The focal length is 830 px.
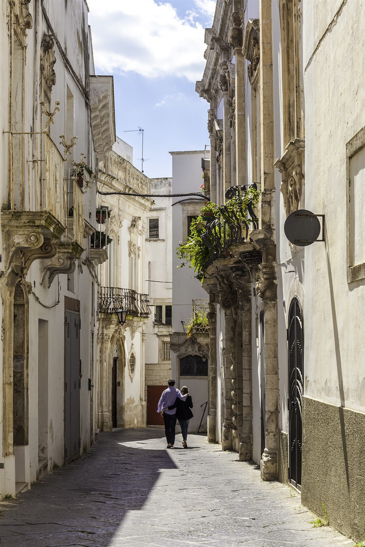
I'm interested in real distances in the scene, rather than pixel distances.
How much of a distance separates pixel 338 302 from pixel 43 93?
7.46 meters

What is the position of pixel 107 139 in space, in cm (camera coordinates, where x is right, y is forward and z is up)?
(-217, 2411, 388)

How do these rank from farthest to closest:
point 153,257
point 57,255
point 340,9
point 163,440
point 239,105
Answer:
point 153,257 > point 163,440 > point 239,105 > point 57,255 > point 340,9

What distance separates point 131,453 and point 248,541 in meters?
11.3

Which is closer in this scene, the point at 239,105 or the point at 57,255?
the point at 57,255

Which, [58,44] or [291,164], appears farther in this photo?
[58,44]

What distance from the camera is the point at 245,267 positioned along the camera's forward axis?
15.2m

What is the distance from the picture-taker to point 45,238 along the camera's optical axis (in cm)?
1030

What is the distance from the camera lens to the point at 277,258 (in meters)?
12.3

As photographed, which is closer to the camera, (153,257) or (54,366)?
(54,366)

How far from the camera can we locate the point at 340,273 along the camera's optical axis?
739cm

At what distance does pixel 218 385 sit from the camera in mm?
22453

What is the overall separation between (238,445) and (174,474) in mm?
4013

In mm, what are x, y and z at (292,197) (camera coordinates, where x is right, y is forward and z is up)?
(1445, 10883, 999)

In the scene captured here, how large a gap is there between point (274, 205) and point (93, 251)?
8367 millimetres

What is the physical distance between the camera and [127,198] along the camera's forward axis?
36.3m

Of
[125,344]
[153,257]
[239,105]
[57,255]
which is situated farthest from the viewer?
[153,257]

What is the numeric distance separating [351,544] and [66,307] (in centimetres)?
996

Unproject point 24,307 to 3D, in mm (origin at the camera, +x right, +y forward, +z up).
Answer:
(-2118, 11125, -449)

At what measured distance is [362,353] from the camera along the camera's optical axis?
648 centimetres

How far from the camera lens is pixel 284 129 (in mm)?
11352

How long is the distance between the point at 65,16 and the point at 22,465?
915 cm

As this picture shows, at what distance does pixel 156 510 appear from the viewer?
8.92m
